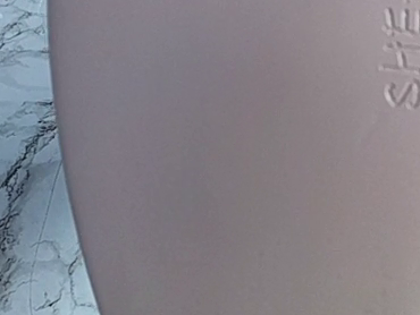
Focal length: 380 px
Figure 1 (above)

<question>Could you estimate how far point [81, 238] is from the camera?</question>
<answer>Point [81, 238] is at a depth of 0.068 metres.</answer>
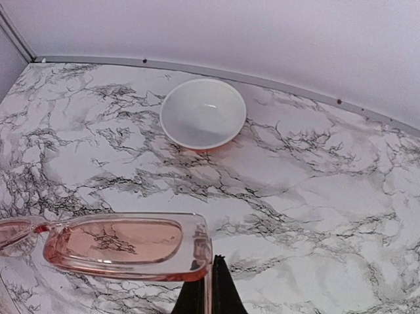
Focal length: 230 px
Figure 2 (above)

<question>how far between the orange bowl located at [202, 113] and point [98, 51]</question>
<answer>Between the orange bowl located at [202, 113] and point [98, 51], the distance is 0.338 metres.</answer>
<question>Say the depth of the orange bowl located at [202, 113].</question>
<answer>The distance between the lens and the orange bowl located at [202, 113] is 0.341 metres.</answer>
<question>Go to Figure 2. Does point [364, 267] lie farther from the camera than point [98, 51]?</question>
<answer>no</answer>
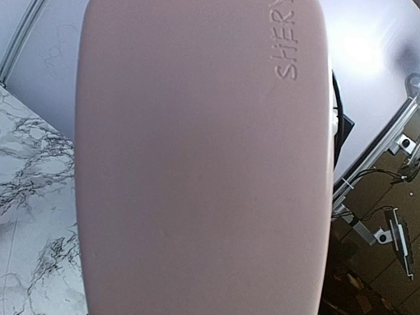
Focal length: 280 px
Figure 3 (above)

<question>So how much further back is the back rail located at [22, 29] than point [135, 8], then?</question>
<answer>The depth gap between point [135, 8] and the farther back rail located at [22, 29] is 0.565 metres.</answer>
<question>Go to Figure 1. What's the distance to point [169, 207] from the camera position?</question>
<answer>As far as I can tell, point [169, 207] is 0.063 metres from the camera.</answer>
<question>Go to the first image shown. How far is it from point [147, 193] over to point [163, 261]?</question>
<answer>Taking depth into account, point [147, 193] and point [163, 261] are 0.013 metres apart.</answer>
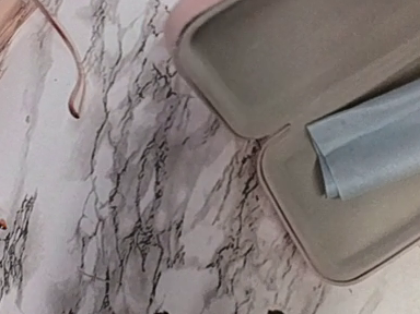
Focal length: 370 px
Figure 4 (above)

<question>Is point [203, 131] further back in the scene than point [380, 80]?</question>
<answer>yes</answer>
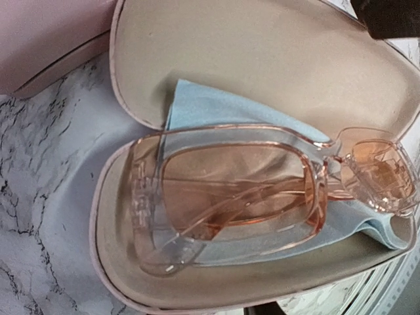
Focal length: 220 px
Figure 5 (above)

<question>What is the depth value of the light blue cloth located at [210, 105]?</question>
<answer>The distance between the camera and the light blue cloth located at [210, 105] comes out to 0.072 metres.</answer>
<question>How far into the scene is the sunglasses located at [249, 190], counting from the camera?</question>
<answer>As far as I can tell, the sunglasses located at [249, 190] are 0.077 metres from the camera.</answer>
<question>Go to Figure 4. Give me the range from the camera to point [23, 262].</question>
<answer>Seen from the camera, point [23, 262] lies at a depth of 0.204 metres.</answer>
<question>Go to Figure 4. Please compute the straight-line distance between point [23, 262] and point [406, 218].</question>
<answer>Between point [23, 262] and point [406, 218], the distance is 0.211 metres.</answer>
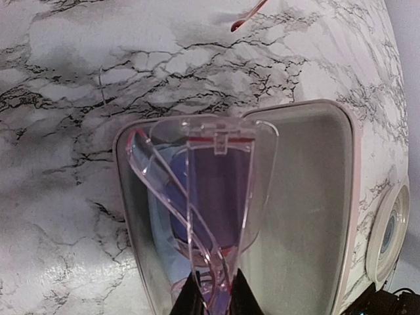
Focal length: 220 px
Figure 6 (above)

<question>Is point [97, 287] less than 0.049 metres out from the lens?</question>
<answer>no</answer>
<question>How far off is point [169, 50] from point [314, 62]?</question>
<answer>The Euclidean distance from point [314, 62] to point [169, 50] measures 0.146 metres.</answer>
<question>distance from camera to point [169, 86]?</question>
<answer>From the viewpoint of this photo, point [169, 86] is 0.127 metres away.</answer>
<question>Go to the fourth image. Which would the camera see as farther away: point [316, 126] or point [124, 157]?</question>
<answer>Seen from the camera, of point [316, 126] and point [124, 157] the further one is point [124, 157].</answer>
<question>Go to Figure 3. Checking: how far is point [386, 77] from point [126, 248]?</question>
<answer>Measured point to point, point [386, 77] and point [126, 248] are 0.827 metres apart.</answer>
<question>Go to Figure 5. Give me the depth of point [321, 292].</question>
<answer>Point [321, 292] is at a depth of 0.122 metres.</answer>
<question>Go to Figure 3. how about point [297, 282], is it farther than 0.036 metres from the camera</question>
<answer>yes</answer>
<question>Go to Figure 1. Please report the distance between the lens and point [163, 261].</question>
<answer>The camera depth at point [163, 261] is 0.066 metres.</answer>
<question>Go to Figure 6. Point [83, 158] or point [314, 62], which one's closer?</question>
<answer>Comparing point [314, 62] and point [83, 158], the smaller distance from the camera belongs to point [83, 158].</answer>
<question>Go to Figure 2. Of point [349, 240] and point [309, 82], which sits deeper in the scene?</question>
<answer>Comparing point [349, 240] with point [309, 82], the object at greater depth is point [309, 82].</answer>
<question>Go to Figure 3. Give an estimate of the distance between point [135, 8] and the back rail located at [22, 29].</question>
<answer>The real-world distance between point [135, 8] and the back rail located at [22, 29] is approximately 0.844 metres.</answer>
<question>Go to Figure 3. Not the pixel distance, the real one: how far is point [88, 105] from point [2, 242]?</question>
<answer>Going straight from point [88, 105] to point [2, 242] covers 0.385 metres.</answer>
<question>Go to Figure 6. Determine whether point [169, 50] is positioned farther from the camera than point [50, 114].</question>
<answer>yes</answer>
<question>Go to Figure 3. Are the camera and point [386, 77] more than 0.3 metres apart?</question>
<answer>yes</answer>
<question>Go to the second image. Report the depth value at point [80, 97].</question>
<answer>The camera sees point [80, 97] at a depth of 0.409 metres.</answer>
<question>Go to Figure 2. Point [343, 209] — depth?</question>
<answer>Along the camera's viewing axis, point [343, 209] is 0.282 metres out.</answer>
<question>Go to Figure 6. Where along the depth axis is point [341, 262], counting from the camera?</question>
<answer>Along the camera's viewing axis, point [341, 262] is 0.086 metres out.</answer>
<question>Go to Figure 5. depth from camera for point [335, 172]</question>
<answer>The camera is separated from point [335, 172] by 0.078 metres.</answer>
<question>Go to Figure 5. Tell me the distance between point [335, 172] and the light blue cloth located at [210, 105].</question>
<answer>In the real scene, point [335, 172] and the light blue cloth located at [210, 105] are separated by 0.054 metres, point to point.</answer>
